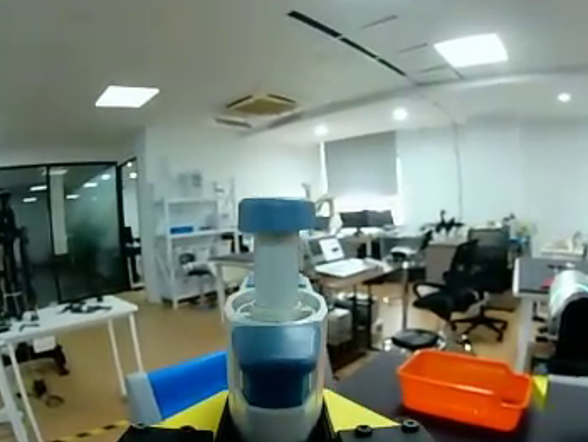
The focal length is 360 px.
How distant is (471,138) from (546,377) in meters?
5.398

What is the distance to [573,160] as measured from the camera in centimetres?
388.1

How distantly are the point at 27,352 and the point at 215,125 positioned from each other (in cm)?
404.3

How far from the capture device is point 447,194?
17.232 ft

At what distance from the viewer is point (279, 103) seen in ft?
14.431

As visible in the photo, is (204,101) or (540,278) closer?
(540,278)

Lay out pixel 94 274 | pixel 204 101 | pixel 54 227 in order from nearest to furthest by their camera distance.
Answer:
pixel 204 101 < pixel 54 227 < pixel 94 274

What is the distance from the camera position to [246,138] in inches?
231.35

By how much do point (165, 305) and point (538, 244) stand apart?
540.8 centimetres

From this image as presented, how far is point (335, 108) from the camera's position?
15.183 ft

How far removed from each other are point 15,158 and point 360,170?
19.134 ft

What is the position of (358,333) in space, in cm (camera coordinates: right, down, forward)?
(57.1, 96.6, 295.8)

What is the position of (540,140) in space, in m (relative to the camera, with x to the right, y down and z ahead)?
(3.548, -1.265, 4.188)

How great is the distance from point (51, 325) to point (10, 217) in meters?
1.561

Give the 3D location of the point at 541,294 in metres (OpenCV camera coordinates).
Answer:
(1.294, 0.339, 1.502)

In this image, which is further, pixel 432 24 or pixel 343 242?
pixel 343 242

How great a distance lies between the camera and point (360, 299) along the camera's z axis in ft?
9.865

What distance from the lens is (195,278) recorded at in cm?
479.5

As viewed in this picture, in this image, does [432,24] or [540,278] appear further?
[432,24]

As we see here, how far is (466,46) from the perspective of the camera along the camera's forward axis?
2.606 m

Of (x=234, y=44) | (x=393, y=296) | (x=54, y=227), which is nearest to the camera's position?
(x=234, y=44)

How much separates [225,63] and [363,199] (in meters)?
3.801

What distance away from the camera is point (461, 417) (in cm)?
59.2
